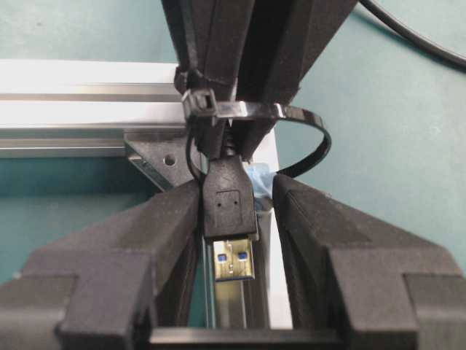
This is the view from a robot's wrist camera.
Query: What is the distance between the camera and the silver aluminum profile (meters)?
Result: 0.173 meters
